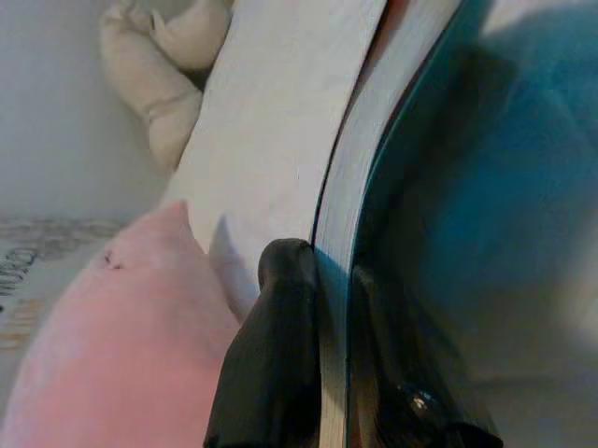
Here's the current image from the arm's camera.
Q1. closer one? the point at (x=246, y=211) / the point at (x=148, y=285)
Answer in a sentence.
A1. The point at (x=148, y=285) is closer to the camera.

Q2. Tell me which of the point at (x=117, y=292) and the point at (x=224, y=74) sits nearer to the lens. Answer in a sentence.
A2. The point at (x=117, y=292) is closest.

Q3. From where this photo was taken, how far away is the point at (x=97, y=329), in cm? Tell me briefly.
A3. Roughly 25.9 centimetres.

Q4. How far away from the viewer does the point at (x=346, y=314) sit, in cm? Tell me briefly.
A4. About 8.2 centimetres from the camera.

Q5. How far does the camera sit from the point at (x=232, y=386), in cm? Answer in a sentence.
A5. I'd estimate 6.1 centimetres.

